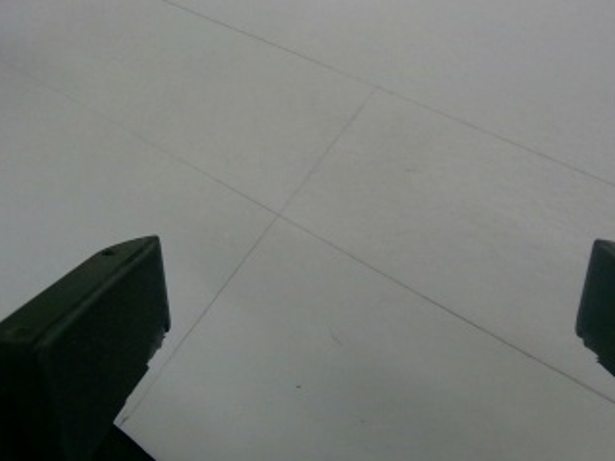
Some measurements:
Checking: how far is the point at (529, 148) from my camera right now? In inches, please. 7.9 in
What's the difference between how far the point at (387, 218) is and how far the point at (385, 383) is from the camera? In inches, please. 1.2 in
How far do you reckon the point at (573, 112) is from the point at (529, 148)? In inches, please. 1.3 in
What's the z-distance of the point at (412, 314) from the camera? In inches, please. 6.8 in
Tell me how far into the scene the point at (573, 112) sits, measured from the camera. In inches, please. 8.1 in
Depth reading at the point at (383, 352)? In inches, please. 6.6 in
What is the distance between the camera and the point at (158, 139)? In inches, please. 9.1 in
